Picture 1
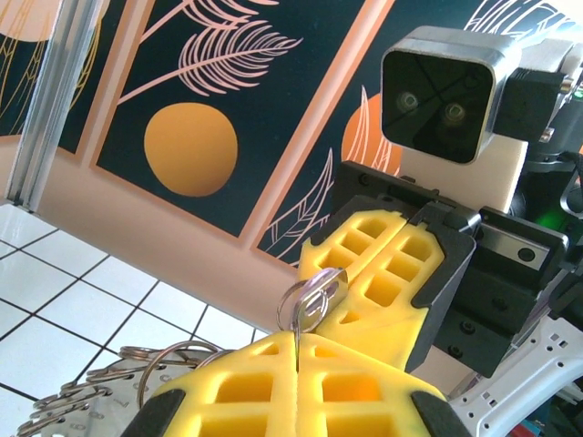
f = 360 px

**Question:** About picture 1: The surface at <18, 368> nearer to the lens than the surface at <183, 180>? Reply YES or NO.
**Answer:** YES

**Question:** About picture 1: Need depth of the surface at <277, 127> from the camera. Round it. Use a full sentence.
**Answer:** The camera sees the surface at <277, 127> at a depth of 66 centimetres.

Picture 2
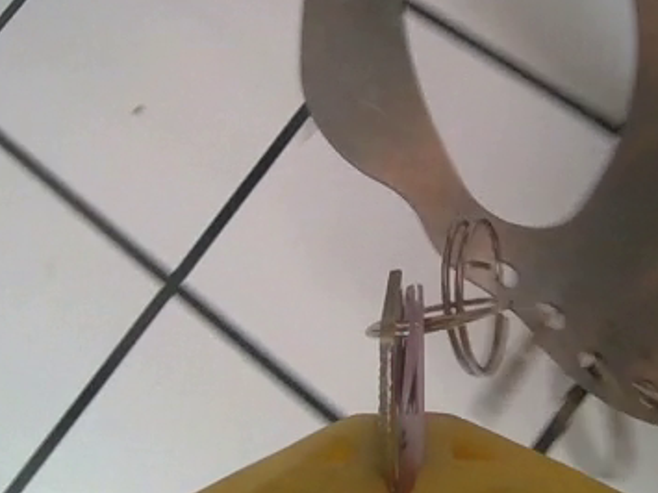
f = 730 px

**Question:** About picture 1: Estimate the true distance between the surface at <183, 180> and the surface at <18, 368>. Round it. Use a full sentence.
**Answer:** The straight-line distance between the surface at <183, 180> and the surface at <18, 368> is 39 centimetres.

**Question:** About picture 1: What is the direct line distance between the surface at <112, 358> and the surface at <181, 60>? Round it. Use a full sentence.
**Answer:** The Euclidean distance from the surface at <112, 358> to the surface at <181, 60> measures 49 centimetres.

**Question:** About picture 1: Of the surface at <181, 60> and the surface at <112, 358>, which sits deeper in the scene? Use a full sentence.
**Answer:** Between the surface at <181, 60> and the surface at <112, 358>, the object deeper in the scene is the surface at <181, 60>.

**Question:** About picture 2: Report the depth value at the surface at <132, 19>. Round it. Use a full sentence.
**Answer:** In camera coordinates, the surface at <132, 19> has a depth of 22 centimetres.

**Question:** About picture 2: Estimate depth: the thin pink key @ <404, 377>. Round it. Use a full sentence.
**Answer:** In camera coordinates, the thin pink key @ <404, 377> has a depth of 8 centimetres.

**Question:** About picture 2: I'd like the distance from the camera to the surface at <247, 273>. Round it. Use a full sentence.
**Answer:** As far as I can tell, the surface at <247, 273> is 20 centimetres from the camera.

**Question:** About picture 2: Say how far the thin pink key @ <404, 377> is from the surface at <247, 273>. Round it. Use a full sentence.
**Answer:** The actual distance between the thin pink key @ <404, 377> and the surface at <247, 273> is close to 12 centimetres.

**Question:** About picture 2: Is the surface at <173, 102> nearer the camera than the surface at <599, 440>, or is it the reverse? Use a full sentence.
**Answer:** Checking the surface at <173, 102> against the surface at <599, 440>, the one with less depth is the surface at <599, 440>.

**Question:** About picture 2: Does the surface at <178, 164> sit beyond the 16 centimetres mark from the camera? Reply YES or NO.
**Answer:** YES

